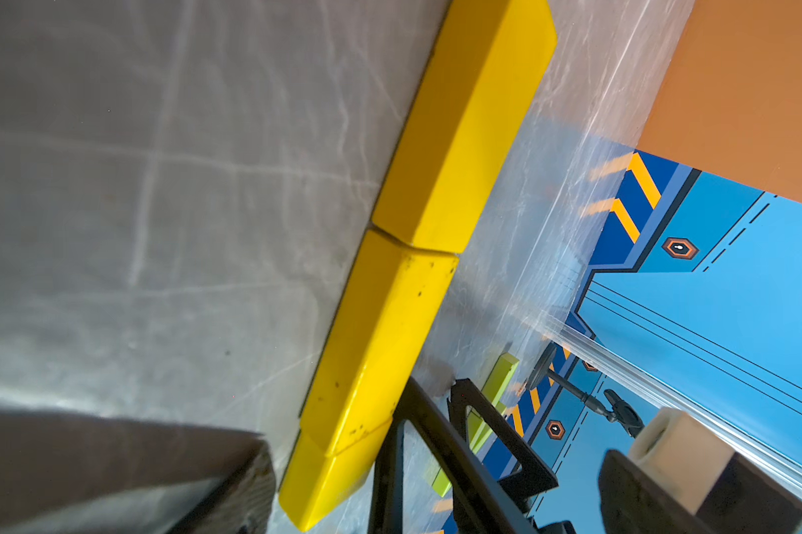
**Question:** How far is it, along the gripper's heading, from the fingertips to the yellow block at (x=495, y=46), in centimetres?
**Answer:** 2.0

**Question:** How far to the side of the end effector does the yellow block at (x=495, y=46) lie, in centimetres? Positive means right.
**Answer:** +1.1

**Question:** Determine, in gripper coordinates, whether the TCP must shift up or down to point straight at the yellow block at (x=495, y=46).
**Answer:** up

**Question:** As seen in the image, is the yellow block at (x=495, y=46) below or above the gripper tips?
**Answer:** above

